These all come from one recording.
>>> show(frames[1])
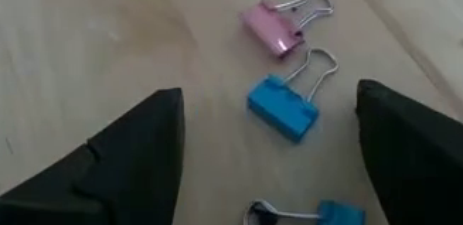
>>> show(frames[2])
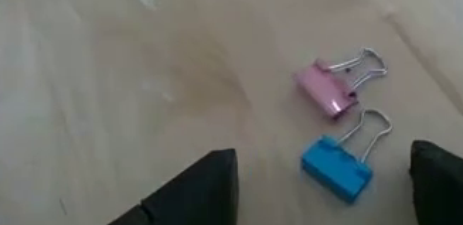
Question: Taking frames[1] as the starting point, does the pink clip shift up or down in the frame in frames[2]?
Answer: down

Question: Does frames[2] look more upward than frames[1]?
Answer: yes

